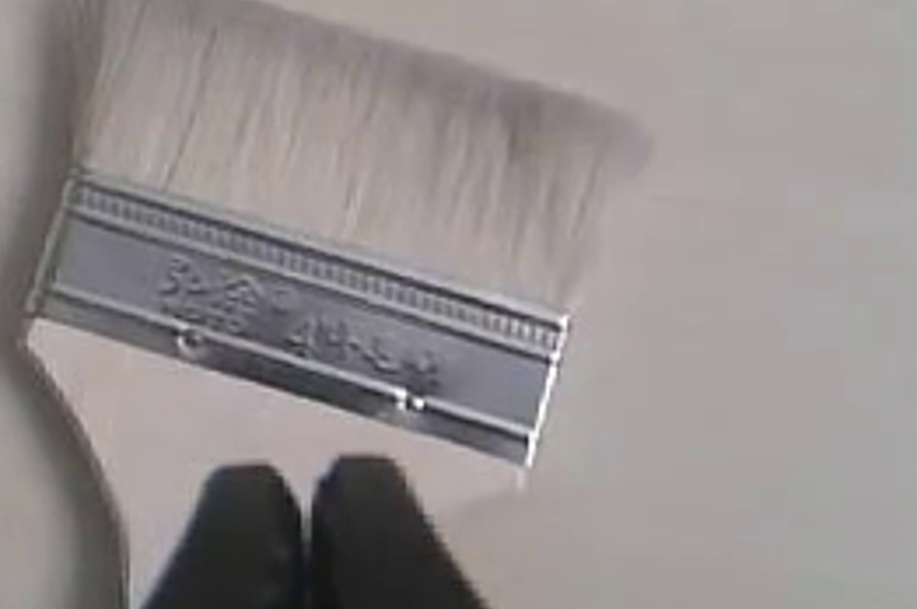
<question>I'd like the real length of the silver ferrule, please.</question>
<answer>9.4 centimeters</answer>
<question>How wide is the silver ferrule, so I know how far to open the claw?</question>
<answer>2.7 centimeters</answer>
